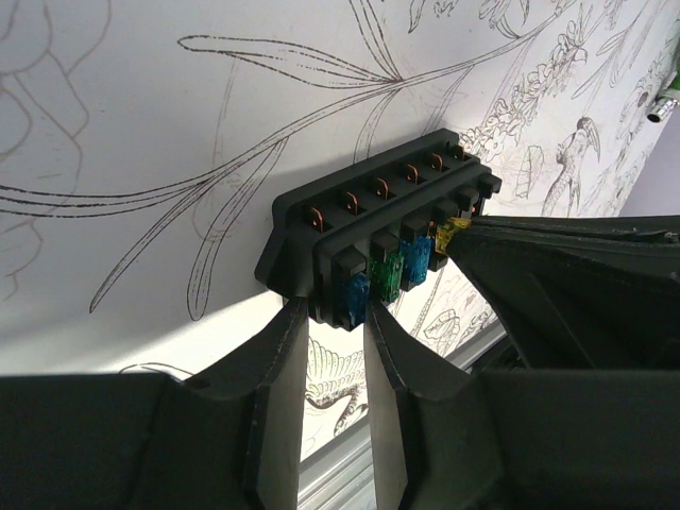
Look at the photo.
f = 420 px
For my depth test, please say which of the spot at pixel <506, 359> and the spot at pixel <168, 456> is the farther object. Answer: spot at pixel <506, 359>
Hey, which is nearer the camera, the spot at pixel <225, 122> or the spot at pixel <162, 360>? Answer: spot at pixel <225, 122>
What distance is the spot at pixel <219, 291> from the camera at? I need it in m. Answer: 0.14
